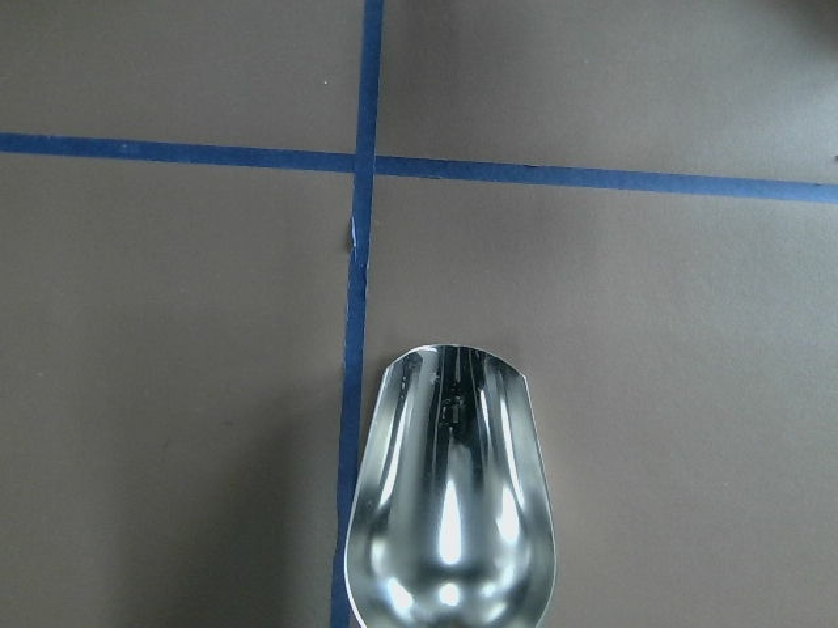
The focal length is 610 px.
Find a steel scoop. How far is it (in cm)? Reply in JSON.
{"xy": [452, 550], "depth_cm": 29.2}
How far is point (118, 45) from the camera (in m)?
0.31
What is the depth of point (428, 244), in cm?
32.0
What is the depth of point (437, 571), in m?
0.29
